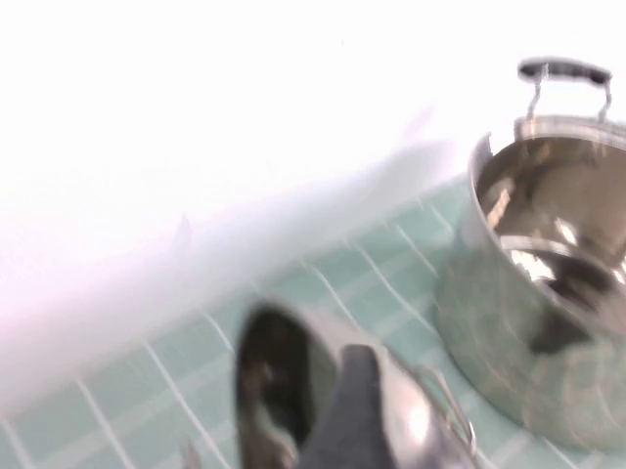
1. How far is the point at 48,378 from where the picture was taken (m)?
Estimated at 0.431 metres.
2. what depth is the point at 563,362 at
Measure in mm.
Estimated at 406 millimetres.
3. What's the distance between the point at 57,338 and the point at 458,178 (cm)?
~46.3 centimetres
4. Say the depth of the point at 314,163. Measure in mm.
The depth is 471 millimetres.
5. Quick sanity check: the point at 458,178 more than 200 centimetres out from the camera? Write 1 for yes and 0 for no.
0
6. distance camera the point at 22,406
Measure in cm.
Looks like 42.8 centimetres.
